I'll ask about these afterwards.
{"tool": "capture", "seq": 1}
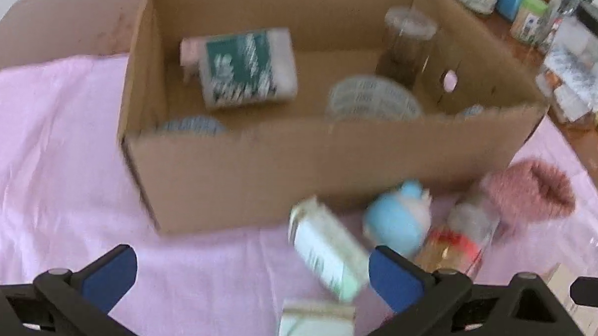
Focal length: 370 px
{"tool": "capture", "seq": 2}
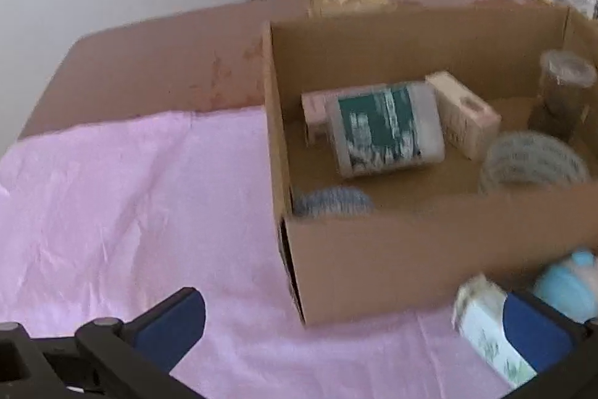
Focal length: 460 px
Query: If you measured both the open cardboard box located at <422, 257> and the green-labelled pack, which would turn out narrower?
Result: green-labelled pack
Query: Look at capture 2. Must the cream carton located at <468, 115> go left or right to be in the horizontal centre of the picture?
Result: left
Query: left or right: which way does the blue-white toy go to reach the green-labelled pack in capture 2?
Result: left
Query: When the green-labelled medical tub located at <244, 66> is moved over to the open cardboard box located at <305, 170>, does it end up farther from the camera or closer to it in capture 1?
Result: closer
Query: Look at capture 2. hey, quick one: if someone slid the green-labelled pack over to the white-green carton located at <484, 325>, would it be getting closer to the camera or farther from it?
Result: closer
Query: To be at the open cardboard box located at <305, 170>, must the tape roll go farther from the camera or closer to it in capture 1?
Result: closer
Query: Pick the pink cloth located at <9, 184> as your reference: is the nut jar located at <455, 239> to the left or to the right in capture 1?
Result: right
